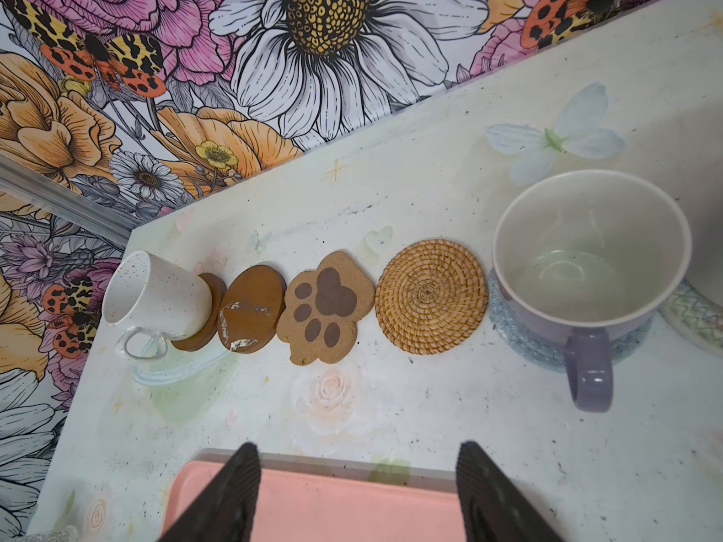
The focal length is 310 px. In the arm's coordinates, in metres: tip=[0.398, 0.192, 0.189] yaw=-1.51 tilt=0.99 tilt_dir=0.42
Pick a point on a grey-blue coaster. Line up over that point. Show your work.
Grey-blue coaster: pixel (532, 348)
Spot straight below the gripper: (465, 444)
Offset right in the picture ≈ 0.059 m
Offset up in the picture ≈ 0.062 m
Picture right, in the arm's axes = (cos(yaw), sin(yaw)) = (cos(-1.51), sin(-1.51)) = (0.061, -0.998)
Picture up, in the arm's axes = (-sin(yaw), cos(yaw)) = (0.998, 0.061)
Move = offset right × picture right + offset up × picture up = 0.059 × (0.061, -0.998) + 0.062 × (0.998, 0.061) = (0.065, -0.055) m
New position = tip + move = (0.398, 0.192) + (0.065, -0.055) = (0.463, 0.137) m
Length of the move = √(0.065² + (-0.055)²) = 0.085 m
Lined up before moving (within 0.02 m)? 0.085 ≥ 0.02, so no
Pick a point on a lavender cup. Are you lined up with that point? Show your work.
Lavender cup: pixel (586, 259)
Spot straight below the gripper: (465, 444)
Offset right in the picture ≈ 0.109 m
Offset up in the picture ≈ 0.119 m
Picture right, in the arm's axes = (cos(yaw), sin(yaw)) = (cos(-1.51), sin(-1.51)) = (0.061, -0.998)
Picture up, in the arm's axes = (-sin(yaw), cos(yaw)) = (0.998, 0.061)
Move = offset right × picture right + offset up × picture up = 0.109 × (0.061, -0.998) + 0.119 × (0.998, 0.061) = (0.125, -0.102) m
New position = tip + move = (0.398, 0.192) + (0.125, -0.102) = (0.523, 0.090) m
Length of the move = √(0.125² + (-0.102)²) = 0.161 m
Lined up (within 0.02 m)? 0.161 ≥ 0.02, so no
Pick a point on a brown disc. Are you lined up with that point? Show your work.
Brown disc: pixel (253, 309)
Spot straight below the gripper: (465, 444)
Offset right in the picture ≈ -0.236 m
Offset up in the picture ≈ 0.142 m
Picture right, in the arm's axes = (cos(yaw), sin(yaw)) = (cos(-1.51), sin(-1.51)) = (0.061, -0.998)
Picture up, in the arm's axes = (-sin(yaw), cos(yaw)) = (0.998, 0.061)
Move = offset right × picture right + offset up × picture up = -0.236 × (0.061, -0.998) + 0.142 × (0.998, 0.061) = (0.127, 0.244) m
New position = tip + move = (0.398, 0.192) + (0.127, 0.244) = (0.525, 0.436) m
Length of the move = √(0.127² + 0.244²) = 0.275 m
Lined up (within 0.02 m)? 0.275 ≥ 0.02, so no
